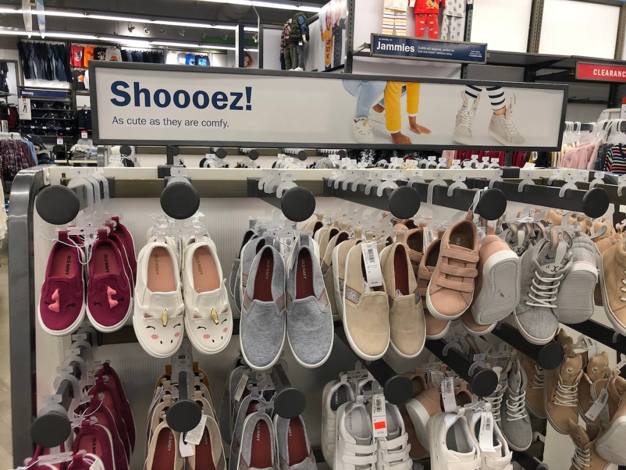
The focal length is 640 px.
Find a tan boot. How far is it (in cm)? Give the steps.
Position in the image: (563, 392)
Opposite edges: (557, 431), (570, 354)
Span in pixels = √((570 - 557)² + (431 - 354)²) = 78 px
Real span ≈ 13.9 cm
Distance = focal length · real span / span in pixels = 640 · 13.9 / 78 = 114.1 cm
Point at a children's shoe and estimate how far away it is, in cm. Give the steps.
Position in the image: (158, 301)
Opposite edges: (156, 242), (160, 357)
Span in pixels = √((160 - 156)² + (357 - 242)²) = 115 px
Real span ≈ 15.5 cm
Distance = focal length · real span / span in pixels = 640 · 15.5 / 115 = 86.3 cm
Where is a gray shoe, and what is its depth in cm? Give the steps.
Position in the image: (308, 308)
Opposite edges: (302, 234), (312, 367)
Span in pixels = √((312 - 302)² + (367 - 234)²) = 133 px
Real span ≈ 19.0 cm
Distance = focal length · real span / span in pixels = 640 · 19.0 / 133 = 91.4 cm
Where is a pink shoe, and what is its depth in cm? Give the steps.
Position in the image: (62, 289)
Opposite edges: (58, 335), (67, 232)
Span in pixels = √((67 - 58)² + (335 - 232)²) = 103 px
Real span ≈ 13.7 cm
Distance = focal length · real span / span in pixels = 640 · 13.7 / 103 = 85.1 cm
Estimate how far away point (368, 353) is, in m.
0.910
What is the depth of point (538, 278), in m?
0.932
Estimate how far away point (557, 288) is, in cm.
93.5
